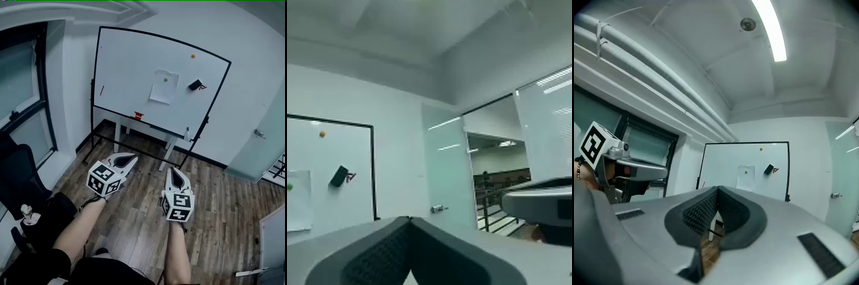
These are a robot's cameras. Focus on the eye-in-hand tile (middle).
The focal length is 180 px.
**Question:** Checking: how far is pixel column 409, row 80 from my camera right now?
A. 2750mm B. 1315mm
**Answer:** A.

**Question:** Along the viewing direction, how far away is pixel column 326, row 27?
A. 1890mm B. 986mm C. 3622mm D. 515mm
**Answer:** A.

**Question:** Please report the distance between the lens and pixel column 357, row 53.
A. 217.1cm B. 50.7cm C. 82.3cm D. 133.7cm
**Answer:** A.

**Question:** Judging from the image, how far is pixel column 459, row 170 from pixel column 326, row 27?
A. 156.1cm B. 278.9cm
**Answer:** B.

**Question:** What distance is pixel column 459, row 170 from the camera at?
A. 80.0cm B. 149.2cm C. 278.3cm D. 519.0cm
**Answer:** C.

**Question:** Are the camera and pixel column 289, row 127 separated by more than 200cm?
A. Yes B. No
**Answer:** B.

